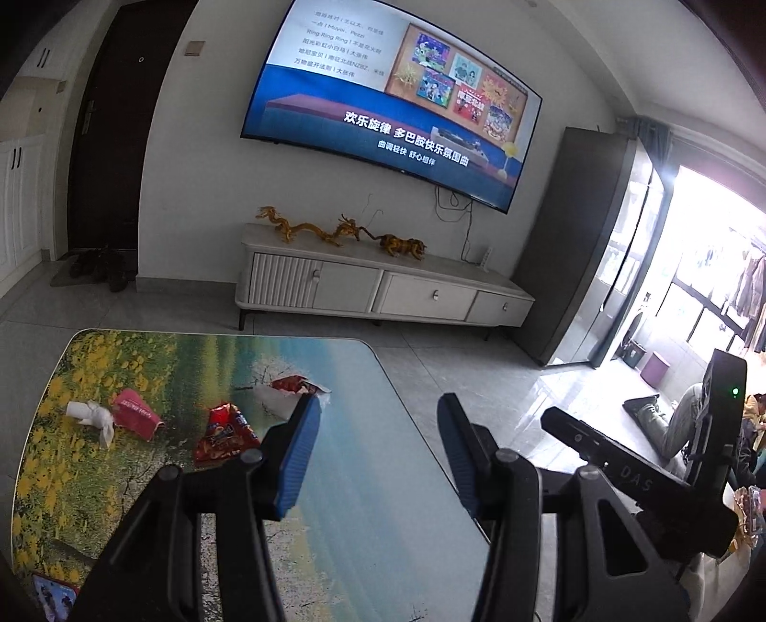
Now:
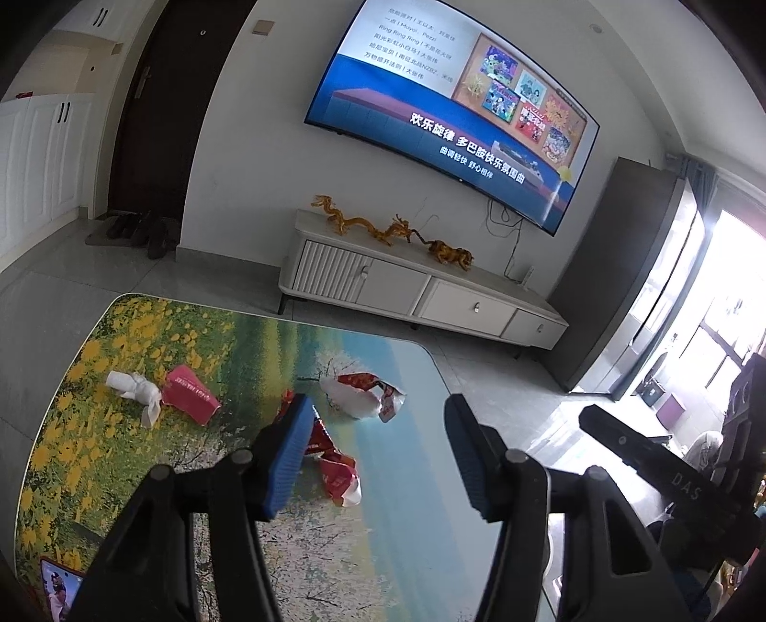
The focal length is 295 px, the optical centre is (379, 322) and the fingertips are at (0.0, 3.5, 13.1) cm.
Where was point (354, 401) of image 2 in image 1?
[284, 404]
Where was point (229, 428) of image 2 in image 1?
[173, 442]
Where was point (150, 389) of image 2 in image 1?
[102, 414]
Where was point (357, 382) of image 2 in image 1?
[288, 385]
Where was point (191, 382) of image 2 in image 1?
[135, 402]
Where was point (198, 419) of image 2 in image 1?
[145, 436]
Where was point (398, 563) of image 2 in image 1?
[339, 560]
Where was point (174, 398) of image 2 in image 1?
[125, 419]
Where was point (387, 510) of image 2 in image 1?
[324, 509]
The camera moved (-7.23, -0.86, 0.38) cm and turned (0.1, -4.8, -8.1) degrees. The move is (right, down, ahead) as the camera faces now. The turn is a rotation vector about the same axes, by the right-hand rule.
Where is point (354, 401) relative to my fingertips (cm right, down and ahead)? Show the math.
In image 1: (284, 404)
Lens distortion: too large to triangulate
Estimated depth ≈ 35.7 cm
Right of the camera ≈ -3.1 cm
Down from the camera ≈ 9.8 cm
From the fingertips = (right, down, depth) - fingertips = (-3.1, 9.8, 35.7) - (0.0, 3.5, 13.1) = (-3.1, 6.3, 22.6) cm
Between the fingers? no
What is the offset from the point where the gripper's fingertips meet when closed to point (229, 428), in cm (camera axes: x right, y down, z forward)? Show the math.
In image 1: (173, 442)
Lens distortion: too large to triangulate
Estimated depth ≈ 27.8 cm
Right of the camera ≈ -16.4 cm
Down from the camera ≈ 11.7 cm
From the fingertips = (right, down, depth) - fingertips = (-16.4, 11.7, 27.8) - (0.0, 3.5, 13.1) = (-16.4, 8.2, 14.7) cm
Between the fingers? no
